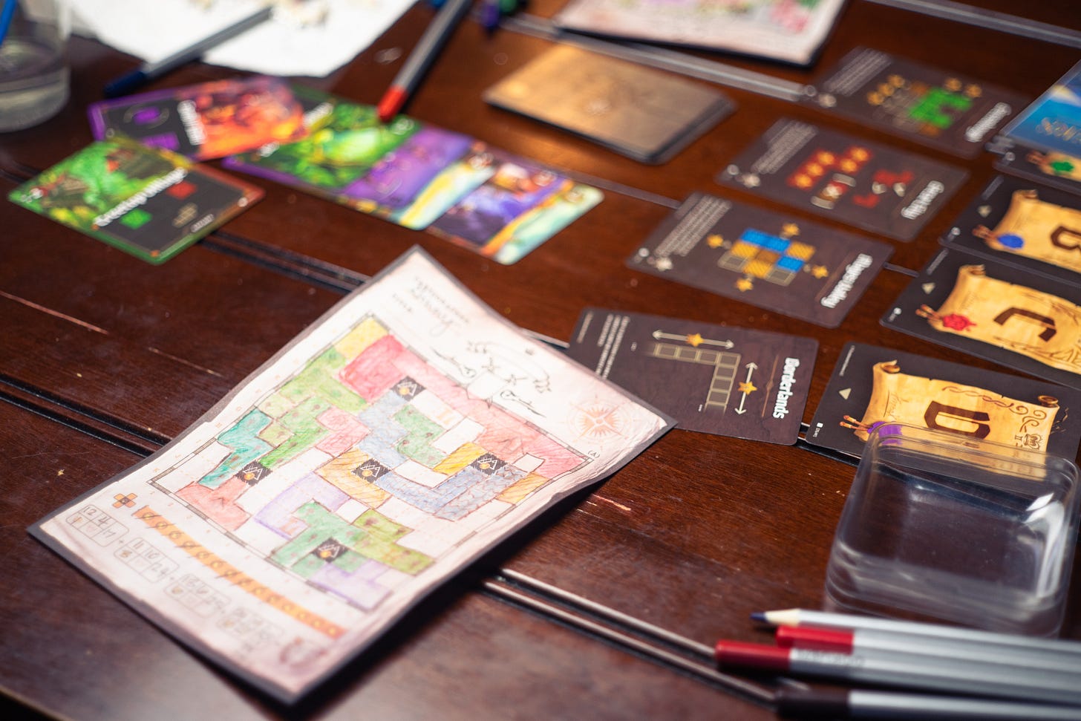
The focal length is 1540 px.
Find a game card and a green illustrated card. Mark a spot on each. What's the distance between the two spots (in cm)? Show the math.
Game card: at (763, 258), depth ≈ 56.0 cm
Green illustrated card: at (136, 198), depth ≈ 60.3 cm
Gap across the image ≈ 24.1 cm
Depth gap = 60.3 - 56.0 = 4.3 cm
Straight-line distance = √(gap across the image² + depth gap²) = √(24.1² + 4.3²) = 24.5 cm
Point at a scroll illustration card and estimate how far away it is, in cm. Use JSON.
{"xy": [350, 479], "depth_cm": 48.2}
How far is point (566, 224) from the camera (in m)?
0.58
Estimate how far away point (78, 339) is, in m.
0.54
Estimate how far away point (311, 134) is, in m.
0.63
